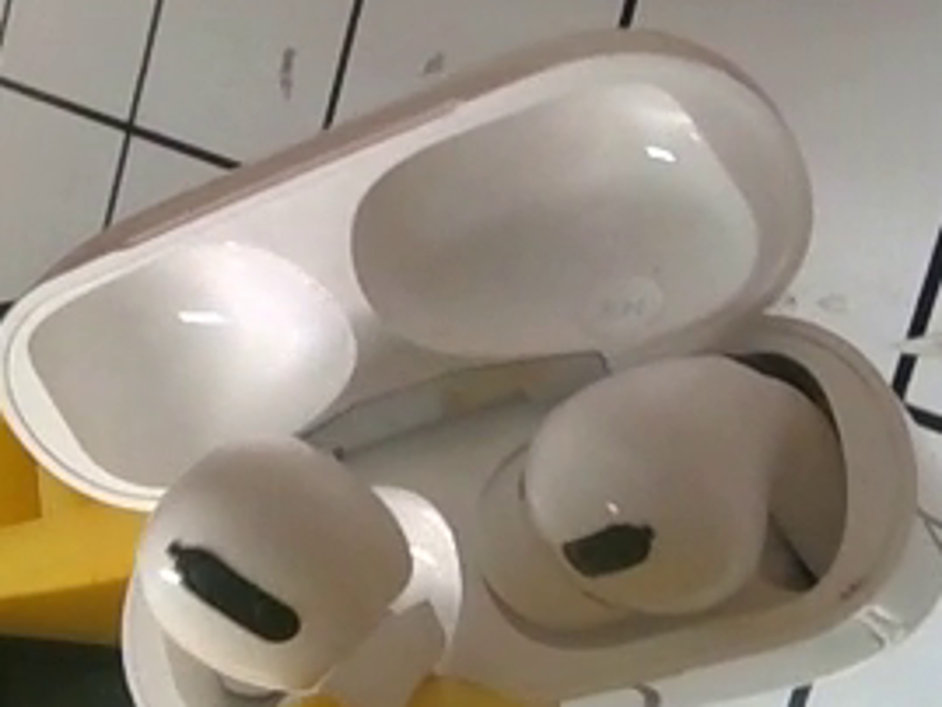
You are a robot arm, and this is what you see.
> If the image were mistakenly rotated 180 degrees, which side of centre would the white earbud at (x=632, y=505) land on, right or left?
A) left
B) right
A
> Would the white earbud at (x=632, y=505) mostly fit inside a crop of the image's right half?
A) yes
B) no
A
